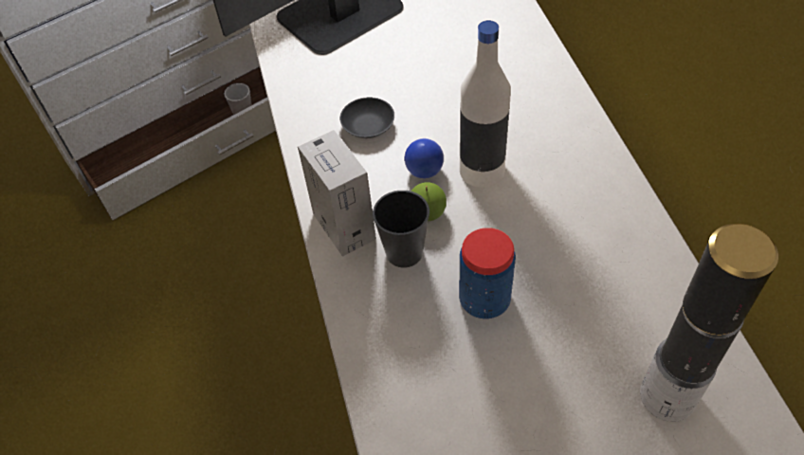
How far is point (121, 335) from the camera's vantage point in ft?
6.339

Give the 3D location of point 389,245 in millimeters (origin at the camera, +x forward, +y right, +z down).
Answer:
(1160, -19, 26)

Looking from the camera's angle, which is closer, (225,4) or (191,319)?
(225,4)

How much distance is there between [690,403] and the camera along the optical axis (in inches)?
39.17

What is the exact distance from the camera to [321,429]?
175.9 centimetres

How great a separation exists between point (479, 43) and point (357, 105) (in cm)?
36.4

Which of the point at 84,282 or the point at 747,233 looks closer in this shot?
the point at 747,233

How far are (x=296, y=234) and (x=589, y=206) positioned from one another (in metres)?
1.010

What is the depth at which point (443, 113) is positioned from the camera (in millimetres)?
1406

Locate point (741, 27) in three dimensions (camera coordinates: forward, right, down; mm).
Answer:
(2487, 1076, -635)

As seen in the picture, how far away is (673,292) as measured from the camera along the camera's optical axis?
1.161 meters

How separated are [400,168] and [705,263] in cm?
63.5

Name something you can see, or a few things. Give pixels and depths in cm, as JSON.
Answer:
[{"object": "can", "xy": [729, 278], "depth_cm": 77.4}, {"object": "bowl", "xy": [367, 117], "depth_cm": 140.5}]

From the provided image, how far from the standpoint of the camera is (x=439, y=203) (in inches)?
48.25

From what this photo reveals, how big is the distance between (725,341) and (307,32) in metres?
1.003

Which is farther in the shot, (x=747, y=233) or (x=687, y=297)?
(x=687, y=297)

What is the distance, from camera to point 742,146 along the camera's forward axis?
219.1 cm

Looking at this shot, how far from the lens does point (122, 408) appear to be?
5.957 ft
